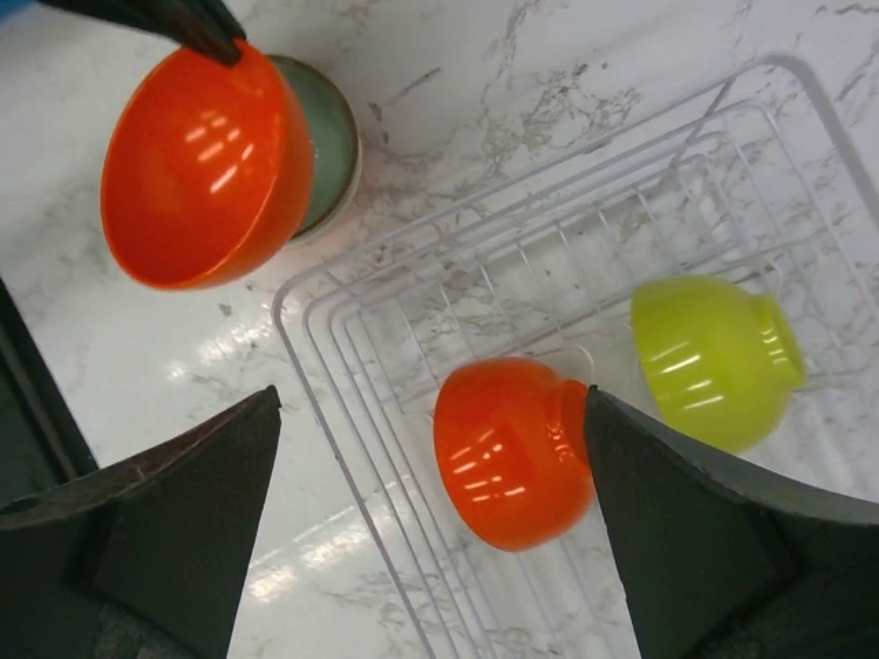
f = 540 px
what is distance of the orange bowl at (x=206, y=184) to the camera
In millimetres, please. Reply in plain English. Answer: The distance from the camera to the orange bowl at (x=206, y=184) is 261 millimetres.
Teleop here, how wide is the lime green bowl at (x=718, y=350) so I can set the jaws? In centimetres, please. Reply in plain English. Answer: Width-wise, the lime green bowl at (x=718, y=350) comes in at 8.2 centimetres.
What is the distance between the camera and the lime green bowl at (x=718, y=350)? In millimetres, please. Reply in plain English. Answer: Seen from the camera, the lime green bowl at (x=718, y=350) lies at a depth of 272 millimetres.
